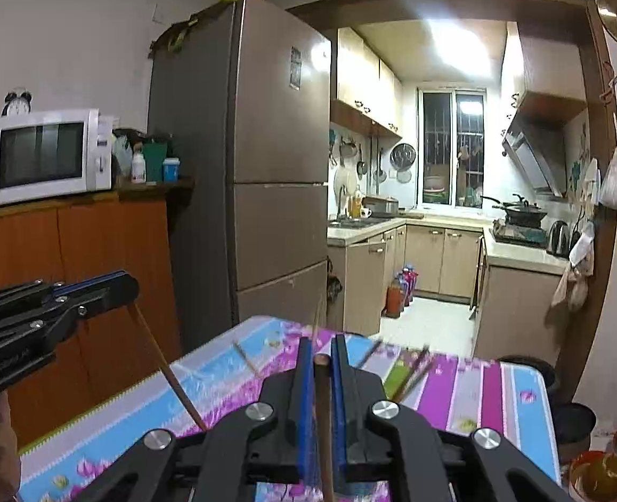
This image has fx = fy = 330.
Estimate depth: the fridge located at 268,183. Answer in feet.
Somewhere near 3.6 feet.

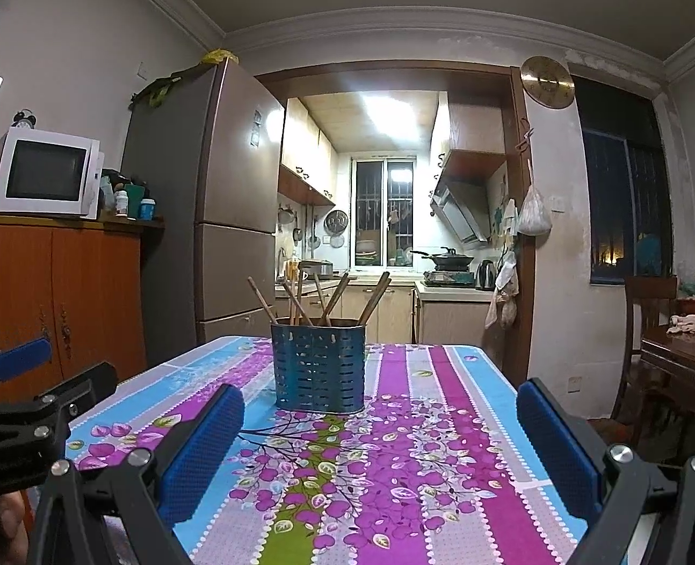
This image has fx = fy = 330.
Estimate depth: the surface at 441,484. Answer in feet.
Somewhere near 1.0 feet.

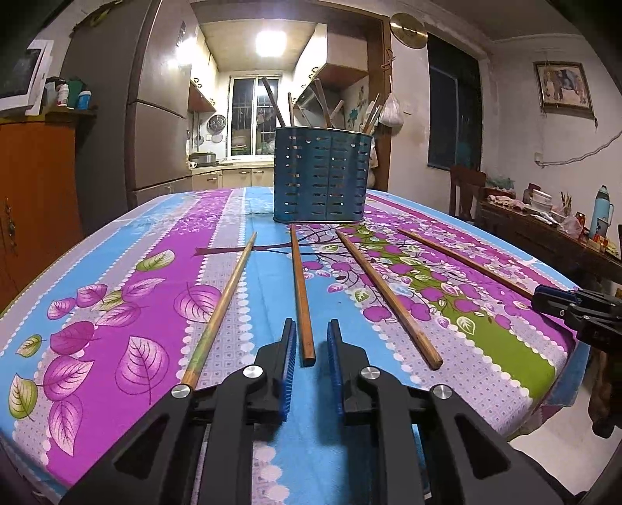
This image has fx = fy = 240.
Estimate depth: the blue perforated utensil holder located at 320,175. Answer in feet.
Somewhere near 1.1 feet.

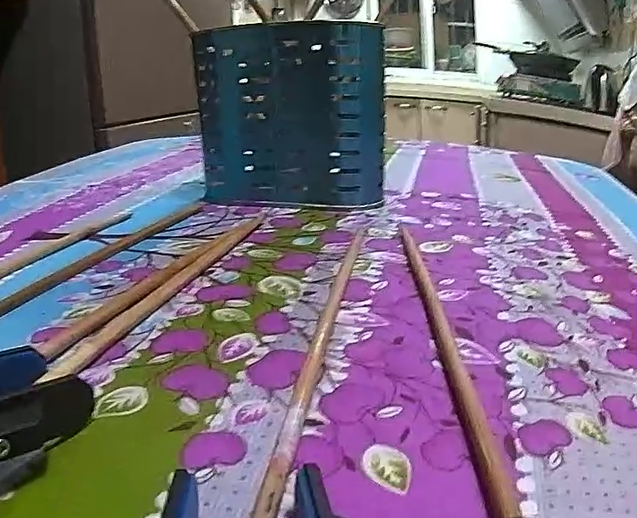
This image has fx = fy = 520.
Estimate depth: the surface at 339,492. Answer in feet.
Somewhere near 0.4 feet.

